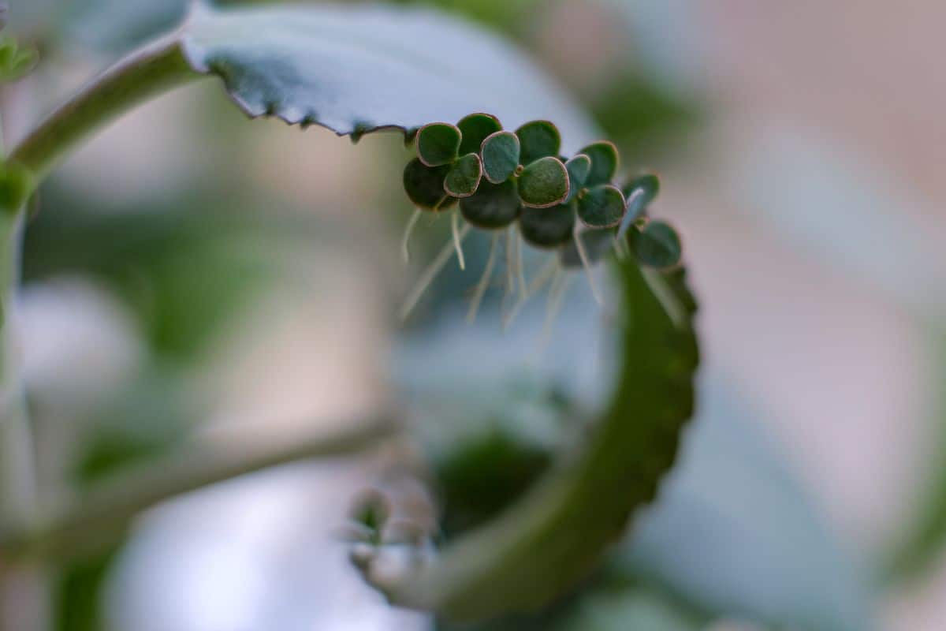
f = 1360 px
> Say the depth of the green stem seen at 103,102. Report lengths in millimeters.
163 mm
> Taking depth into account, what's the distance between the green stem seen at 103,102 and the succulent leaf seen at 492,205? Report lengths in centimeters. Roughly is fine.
5 cm
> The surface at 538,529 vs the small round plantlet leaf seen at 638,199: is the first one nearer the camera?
no
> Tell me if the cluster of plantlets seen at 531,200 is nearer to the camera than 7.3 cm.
no
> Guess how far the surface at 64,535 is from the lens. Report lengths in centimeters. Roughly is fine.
23 cm
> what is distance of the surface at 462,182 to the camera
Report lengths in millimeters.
145 mm
